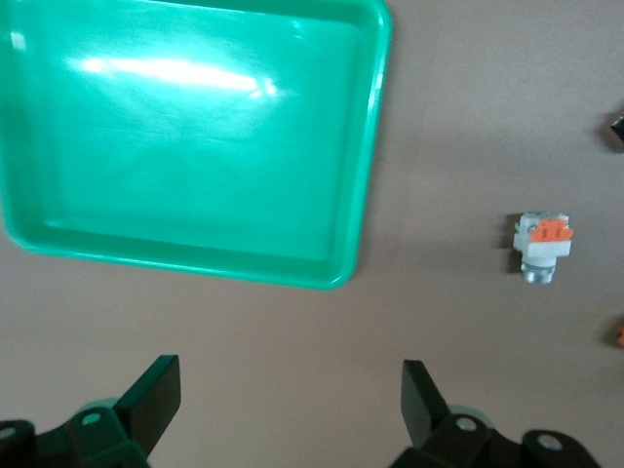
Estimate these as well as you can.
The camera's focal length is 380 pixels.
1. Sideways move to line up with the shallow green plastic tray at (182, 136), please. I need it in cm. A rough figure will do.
Around 11 cm left.
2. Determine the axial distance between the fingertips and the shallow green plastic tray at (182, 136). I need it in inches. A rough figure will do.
8 in from the fingertips.
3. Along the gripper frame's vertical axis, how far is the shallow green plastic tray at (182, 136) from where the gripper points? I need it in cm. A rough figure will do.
The gripper should go 14 cm up.
